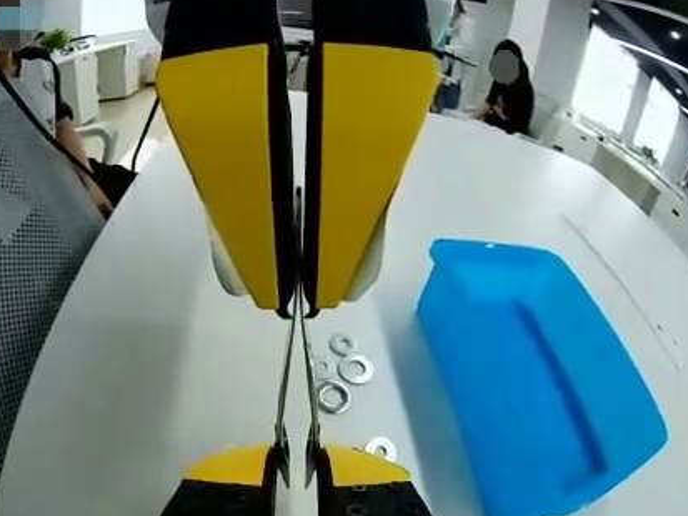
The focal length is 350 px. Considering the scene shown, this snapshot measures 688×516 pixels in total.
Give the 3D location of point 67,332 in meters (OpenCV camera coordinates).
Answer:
(-0.163, 0.041, 0.159)

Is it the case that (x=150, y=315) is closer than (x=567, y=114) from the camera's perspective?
Yes

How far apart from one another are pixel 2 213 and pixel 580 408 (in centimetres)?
41.3

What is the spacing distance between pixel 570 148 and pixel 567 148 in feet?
0.195

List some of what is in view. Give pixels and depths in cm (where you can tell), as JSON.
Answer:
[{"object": "blue container", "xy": [532, 380], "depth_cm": 20.2}, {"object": "tweezers", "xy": [309, 380]}]

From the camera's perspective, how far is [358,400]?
0.567 ft

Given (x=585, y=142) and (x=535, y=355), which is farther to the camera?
(x=585, y=142)

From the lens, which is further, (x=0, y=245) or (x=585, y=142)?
(x=585, y=142)

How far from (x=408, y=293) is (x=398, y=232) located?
0.080 meters

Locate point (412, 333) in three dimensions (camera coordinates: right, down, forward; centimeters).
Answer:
(4.4, 4.7, 21.8)

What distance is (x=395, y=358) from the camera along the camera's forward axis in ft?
0.657

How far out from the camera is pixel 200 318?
0.193 metres

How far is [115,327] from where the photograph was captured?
0.173 m

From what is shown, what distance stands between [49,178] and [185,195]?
0.130m

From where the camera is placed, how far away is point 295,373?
0.583 ft

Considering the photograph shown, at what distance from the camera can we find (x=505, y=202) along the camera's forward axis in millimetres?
437

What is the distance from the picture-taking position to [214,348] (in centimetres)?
17.9

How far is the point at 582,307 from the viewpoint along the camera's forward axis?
8.16 inches
